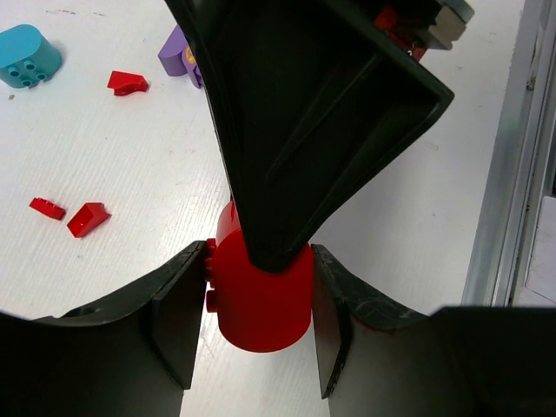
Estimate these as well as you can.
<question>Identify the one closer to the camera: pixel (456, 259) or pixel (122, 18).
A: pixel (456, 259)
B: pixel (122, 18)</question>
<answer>A</answer>
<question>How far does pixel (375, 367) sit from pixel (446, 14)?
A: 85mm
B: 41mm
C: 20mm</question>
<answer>A</answer>
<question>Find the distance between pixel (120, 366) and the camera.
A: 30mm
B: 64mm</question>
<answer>B</answer>
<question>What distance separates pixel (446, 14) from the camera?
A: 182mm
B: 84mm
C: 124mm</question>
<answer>B</answer>
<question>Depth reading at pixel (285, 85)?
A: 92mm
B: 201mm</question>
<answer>A</answer>
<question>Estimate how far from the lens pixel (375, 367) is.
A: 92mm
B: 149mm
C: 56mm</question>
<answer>C</answer>
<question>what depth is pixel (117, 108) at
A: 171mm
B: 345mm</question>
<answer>B</answer>
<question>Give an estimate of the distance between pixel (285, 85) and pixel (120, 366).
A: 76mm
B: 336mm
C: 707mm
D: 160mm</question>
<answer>A</answer>
